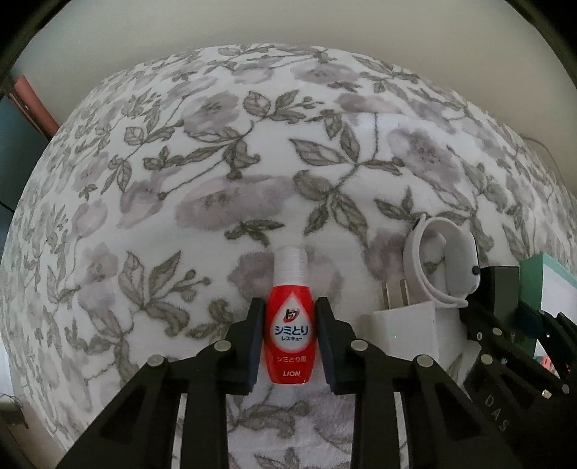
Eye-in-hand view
If you measured straight from the white charger at <400, 330> to the red bottle at <289, 333> with a ruler, what would you get?
A. 0.04m
B. 0.02m
C. 0.09m
D. 0.06m
=> D. 0.06m
If I'm looking through this camera, how far away is the red bottle at <289, 333>?
A. 0.03m
B. 0.10m
C. 0.05m
D. 0.20m
=> B. 0.10m
which one closer to camera, the white charger at <400, 330> or the floral blanket at <224, 201>?
A. the white charger
B. the floral blanket
=> A. the white charger
